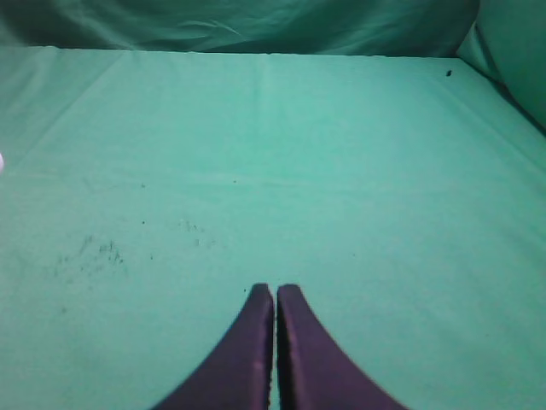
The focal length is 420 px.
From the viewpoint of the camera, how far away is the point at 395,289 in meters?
0.291

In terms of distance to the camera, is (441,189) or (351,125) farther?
(351,125)

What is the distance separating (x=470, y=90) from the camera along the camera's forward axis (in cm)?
53.3

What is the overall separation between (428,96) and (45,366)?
1.579ft

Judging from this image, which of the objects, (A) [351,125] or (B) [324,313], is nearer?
(B) [324,313]

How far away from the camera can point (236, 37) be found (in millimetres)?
678

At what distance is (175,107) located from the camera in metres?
0.518

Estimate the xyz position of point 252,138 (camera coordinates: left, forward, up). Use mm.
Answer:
(25, 456, 55)

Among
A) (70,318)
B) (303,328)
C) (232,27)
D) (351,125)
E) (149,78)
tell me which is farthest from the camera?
(232,27)

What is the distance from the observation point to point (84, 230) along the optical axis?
34.3cm

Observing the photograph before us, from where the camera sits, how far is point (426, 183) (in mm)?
386

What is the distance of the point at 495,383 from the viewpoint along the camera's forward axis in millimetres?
238

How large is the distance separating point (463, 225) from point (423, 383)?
14.6 centimetres

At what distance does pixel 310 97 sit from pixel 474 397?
0.383 meters

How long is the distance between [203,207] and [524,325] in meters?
0.252

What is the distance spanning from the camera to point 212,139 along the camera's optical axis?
45.6 cm

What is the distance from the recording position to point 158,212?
36.0 cm

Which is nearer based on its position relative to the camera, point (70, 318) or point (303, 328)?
point (303, 328)

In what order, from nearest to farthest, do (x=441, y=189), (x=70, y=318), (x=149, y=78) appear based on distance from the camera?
(x=70, y=318), (x=441, y=189), (x=149, y=78)

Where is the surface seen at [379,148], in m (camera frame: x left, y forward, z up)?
(-0.108, 0.435, 0.043)

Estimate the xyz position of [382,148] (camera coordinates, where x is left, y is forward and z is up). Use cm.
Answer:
(-11.2, 43.5, 4.3)

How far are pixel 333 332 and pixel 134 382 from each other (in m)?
0.121
